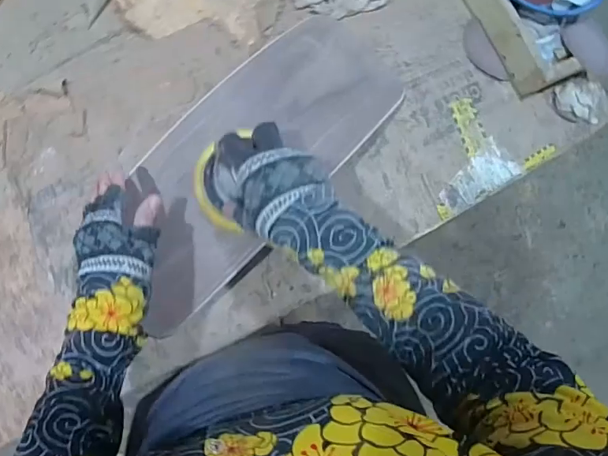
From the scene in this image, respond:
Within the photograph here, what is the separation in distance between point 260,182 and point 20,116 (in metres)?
0.401

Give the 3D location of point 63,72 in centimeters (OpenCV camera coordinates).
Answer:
(-33.4, -22.8, 60.5)

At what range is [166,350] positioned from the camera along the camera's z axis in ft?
2.003

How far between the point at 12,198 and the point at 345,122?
46.6 centimetres

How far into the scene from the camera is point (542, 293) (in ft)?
5.252

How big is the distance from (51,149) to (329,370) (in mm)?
468

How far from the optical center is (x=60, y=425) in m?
0.359

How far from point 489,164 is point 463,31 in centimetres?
22.5

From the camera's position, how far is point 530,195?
1.615 meters

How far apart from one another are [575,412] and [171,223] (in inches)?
18.49

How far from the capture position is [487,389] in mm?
346

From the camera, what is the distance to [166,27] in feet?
2.120

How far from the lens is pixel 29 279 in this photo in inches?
23.13

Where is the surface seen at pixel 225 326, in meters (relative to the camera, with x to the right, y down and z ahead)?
(-0.102, 0.129, 0.624)

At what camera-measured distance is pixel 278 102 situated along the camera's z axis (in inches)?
23.15

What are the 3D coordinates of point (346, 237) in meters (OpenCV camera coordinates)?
(0.038, 0.008, 0.432)

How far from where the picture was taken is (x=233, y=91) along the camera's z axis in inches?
23.08
